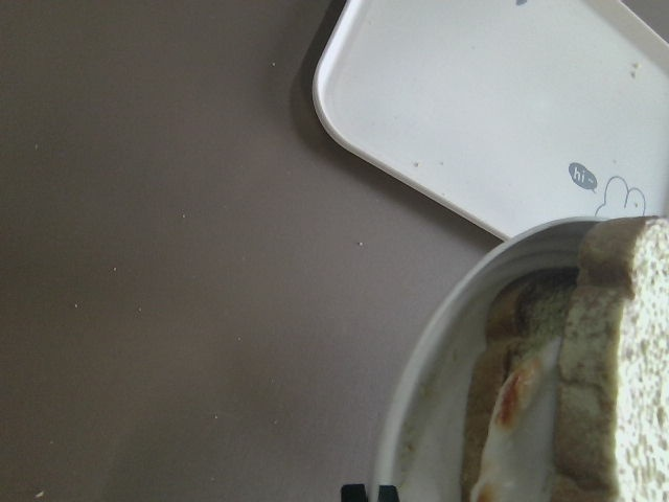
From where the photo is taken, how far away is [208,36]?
0.254 meters

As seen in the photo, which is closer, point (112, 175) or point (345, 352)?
point (112, 175)

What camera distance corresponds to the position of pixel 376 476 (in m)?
0.173

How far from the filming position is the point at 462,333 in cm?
18.7

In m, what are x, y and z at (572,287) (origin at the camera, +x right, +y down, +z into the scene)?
(0.085, 0.012, 0.175)

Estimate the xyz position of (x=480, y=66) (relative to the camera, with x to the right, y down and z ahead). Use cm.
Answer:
(9.6, -12.4, 32.2)

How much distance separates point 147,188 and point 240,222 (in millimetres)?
47

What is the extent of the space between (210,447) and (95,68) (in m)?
0.189

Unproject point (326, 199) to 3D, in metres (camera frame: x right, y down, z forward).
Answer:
(-0.005, -0.030, 0.269)

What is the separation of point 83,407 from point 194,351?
0.052 metres

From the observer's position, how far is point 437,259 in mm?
293

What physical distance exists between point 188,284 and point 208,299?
0.012 m

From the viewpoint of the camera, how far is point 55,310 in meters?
0.213

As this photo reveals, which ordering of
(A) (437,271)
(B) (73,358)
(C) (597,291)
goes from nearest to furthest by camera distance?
(C) (597,291) → (B) (73,358) → (A) (437,271)

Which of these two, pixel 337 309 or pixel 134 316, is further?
pixel 337 309

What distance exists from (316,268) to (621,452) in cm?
16.4

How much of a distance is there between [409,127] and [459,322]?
14.8cm

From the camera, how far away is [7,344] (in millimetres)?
205

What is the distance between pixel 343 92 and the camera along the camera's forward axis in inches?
10.96

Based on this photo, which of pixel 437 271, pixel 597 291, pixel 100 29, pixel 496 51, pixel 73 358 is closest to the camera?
pixel 597 291

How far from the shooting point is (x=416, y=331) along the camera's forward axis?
28.1 centimetres

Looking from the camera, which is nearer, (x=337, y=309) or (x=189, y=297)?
(x=189, y=297)

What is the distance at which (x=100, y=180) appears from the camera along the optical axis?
0.227 m
